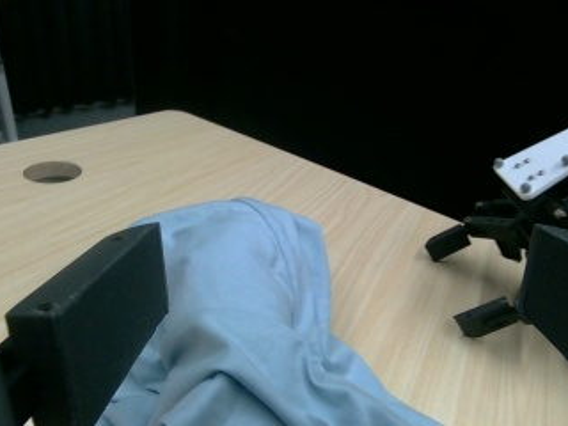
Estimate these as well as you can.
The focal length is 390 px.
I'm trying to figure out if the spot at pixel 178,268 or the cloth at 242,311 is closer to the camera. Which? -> cloth at 242,311
